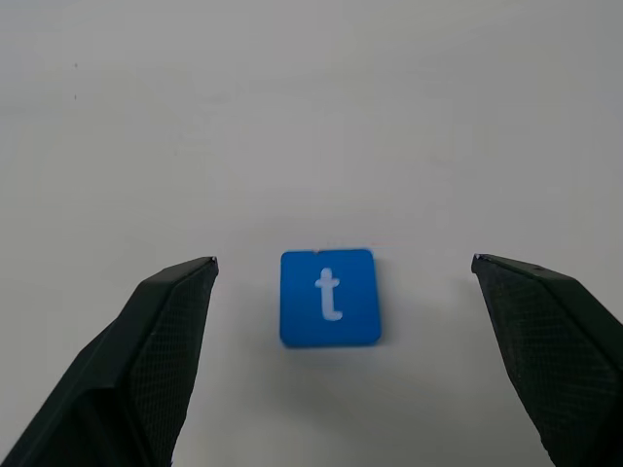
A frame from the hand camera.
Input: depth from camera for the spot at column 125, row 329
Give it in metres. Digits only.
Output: 0.065
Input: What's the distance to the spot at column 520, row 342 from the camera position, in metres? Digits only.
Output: 0.081
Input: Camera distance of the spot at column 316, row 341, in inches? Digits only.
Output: 4.7
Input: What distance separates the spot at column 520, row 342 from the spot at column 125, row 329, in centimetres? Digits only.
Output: 7.9
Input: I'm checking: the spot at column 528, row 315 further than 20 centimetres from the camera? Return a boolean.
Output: False
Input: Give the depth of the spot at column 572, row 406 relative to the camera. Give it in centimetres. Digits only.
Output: 6.5
